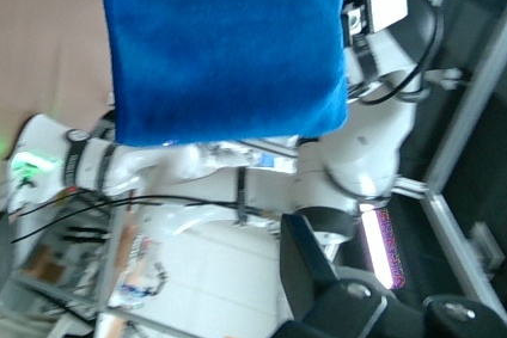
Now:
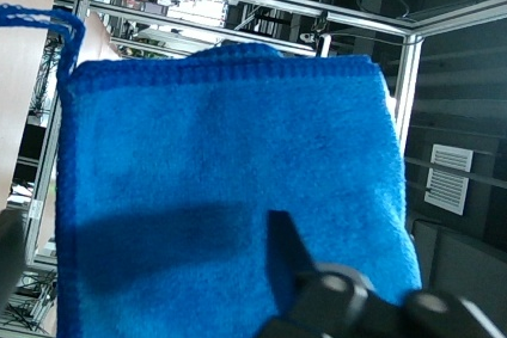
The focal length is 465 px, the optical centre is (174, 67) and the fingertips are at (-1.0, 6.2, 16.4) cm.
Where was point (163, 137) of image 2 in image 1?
out of view
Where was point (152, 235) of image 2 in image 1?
[157, 6]
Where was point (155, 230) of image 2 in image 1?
[158, 3]
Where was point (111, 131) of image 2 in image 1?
out of view
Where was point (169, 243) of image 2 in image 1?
[166, 10]
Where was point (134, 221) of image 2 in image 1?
out of view
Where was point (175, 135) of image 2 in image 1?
out of view
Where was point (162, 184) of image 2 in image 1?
out of view
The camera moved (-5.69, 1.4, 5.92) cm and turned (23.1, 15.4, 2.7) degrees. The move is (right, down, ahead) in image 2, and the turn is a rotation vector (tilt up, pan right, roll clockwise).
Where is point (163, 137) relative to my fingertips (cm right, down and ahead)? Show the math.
Match in image 1: out of view, so can't triangulate
Depth by eye ≈ 14.9 cm
Right of the camera = (x − centre x) × depth / focal length = (163 − 174) × 14.9 / 465 = -0.4 cm
Down from the camera = (y − centre y) × depth / focal length = (137 − 67) × 14.9 / 465 = 2.2 cm
From the fingertips = (right, down, depth) − fingertips = (-0.4, 2.2, 14.9) − (-1.0, 6.2, 16.4) = (0.6, -4.0, -1.5) cm
Would the fingertips close on that exact spot? no
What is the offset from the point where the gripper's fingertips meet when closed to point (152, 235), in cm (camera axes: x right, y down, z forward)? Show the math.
Match in image 1: (157, 6)
Lens distortion: small
Without the rotation = (157, 6) rotated by (-23.1, -15.4, -2.7) degrees = (25, 204)
Parallax in x = 25 − 152 = -127 px
Pixels from centre = 25 − 174 = -149 px
Depth = (focal length × move right − pixels from centre × move ahead) / parallax = (465 × (-5.69) − (-149) × 5.92) / (-127) = (-2645.85 − (-882.08)) / (-127) = -1763.77 / (-127) = 13.9 cm
Right of the camera = (x − centre x) × depth / focal length = (152 − 174) × 13.9 / 465 = -0.7 cm
Down from the camera = (y − centre y) × depth / focal length = (235 − 67) × 13.9 / 465 = 5.0 cm
From the fingertips = (right, down, depth) − fingertips = (-0.7, 5.0, 13.9) − (-1.0, 6.2, 16.4) = (0.3, -1.2, -2.5) cm
Would the fingertips close on that exact spot? maybe
